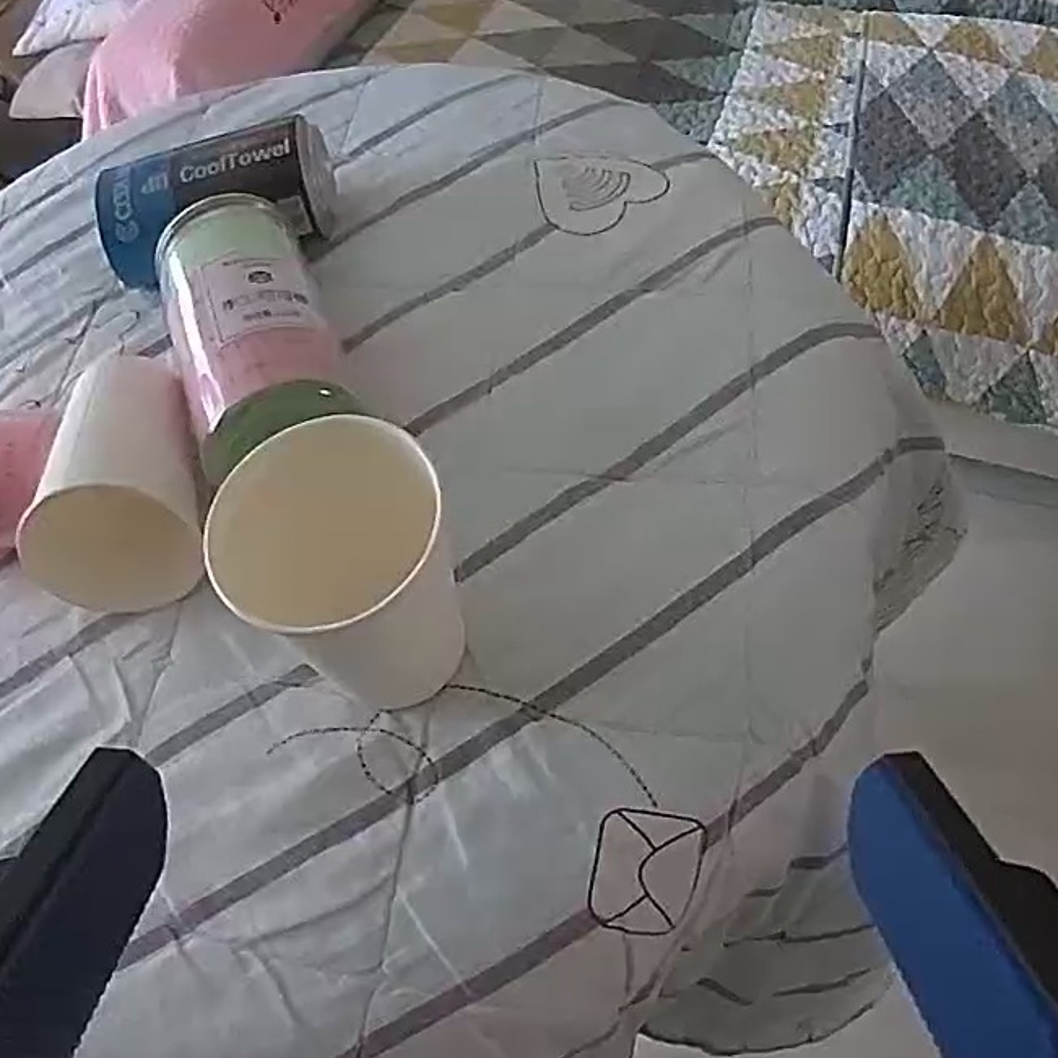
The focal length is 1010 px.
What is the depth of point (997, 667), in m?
1.031
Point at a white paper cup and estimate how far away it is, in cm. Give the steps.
Pixel: (335, 553)
Endpoints: (301, 634), (420, 450)
Size in pixels = sqrt((420 - 301)^2 + (634 - 450)^2) = 219 px
Actual size: about 6.5 cm
Depth = focal length * actual size / size in pixels = 1010 * 6.5 / 219 = 30.0 cm
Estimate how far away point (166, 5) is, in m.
1.002
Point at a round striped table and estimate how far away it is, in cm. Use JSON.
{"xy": [489, 854], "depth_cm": 31.3}
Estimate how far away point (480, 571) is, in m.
0.374
